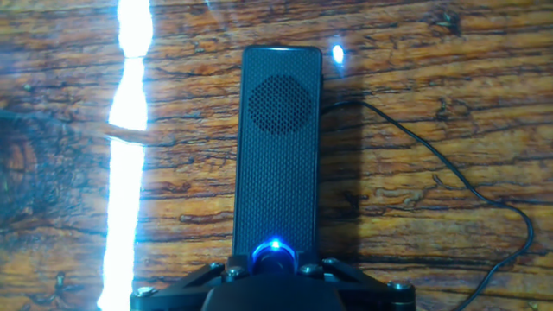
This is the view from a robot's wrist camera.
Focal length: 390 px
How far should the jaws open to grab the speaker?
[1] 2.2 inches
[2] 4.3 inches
[1]
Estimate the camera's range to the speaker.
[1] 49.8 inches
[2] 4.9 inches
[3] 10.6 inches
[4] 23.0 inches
[3]
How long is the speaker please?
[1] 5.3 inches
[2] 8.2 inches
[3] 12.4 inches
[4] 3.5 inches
[1]
